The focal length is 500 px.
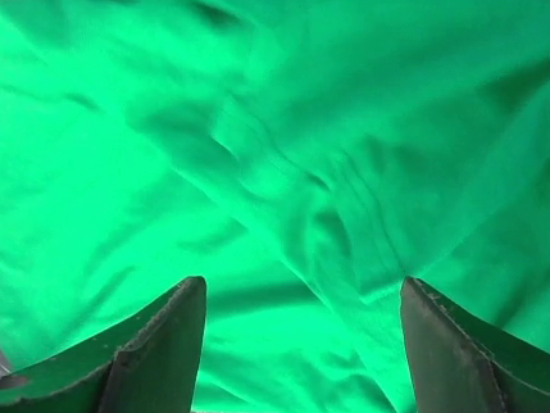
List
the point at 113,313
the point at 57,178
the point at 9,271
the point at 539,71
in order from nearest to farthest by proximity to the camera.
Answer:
the point at 539,71
the point at 57,178
the point at 113,313
the point at 9,271

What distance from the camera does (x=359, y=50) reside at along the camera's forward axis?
204 millimetres

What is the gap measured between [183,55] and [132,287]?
0.595 ft

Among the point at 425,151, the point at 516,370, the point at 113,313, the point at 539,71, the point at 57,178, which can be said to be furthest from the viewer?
the point at 113,313

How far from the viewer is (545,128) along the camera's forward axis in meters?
0.179

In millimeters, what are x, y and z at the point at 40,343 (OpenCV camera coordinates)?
(-204, 119, 446)

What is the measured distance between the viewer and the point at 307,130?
0.229 m

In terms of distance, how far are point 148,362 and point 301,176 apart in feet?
0.505

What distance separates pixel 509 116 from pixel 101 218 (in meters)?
0.254

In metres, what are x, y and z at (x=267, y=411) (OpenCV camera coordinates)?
(-0.005, 0.135, 0.327)

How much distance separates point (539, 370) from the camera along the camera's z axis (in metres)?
0.076

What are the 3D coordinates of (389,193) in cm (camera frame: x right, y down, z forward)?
(5.1, -0.6, 22.1)

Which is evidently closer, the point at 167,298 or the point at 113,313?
the point at 167,298

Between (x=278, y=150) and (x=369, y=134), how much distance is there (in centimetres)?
4.5

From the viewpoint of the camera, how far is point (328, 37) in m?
0.206

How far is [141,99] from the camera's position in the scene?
252 millimetres

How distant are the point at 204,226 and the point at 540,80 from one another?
189 millimetres

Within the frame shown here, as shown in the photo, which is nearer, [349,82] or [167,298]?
[167,298]

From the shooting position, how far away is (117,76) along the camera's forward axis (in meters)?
0.250

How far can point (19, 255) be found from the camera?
1.315 feet

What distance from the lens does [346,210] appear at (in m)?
0.236

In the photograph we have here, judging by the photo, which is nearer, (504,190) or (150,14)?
(504,190)

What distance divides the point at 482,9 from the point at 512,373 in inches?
5.88
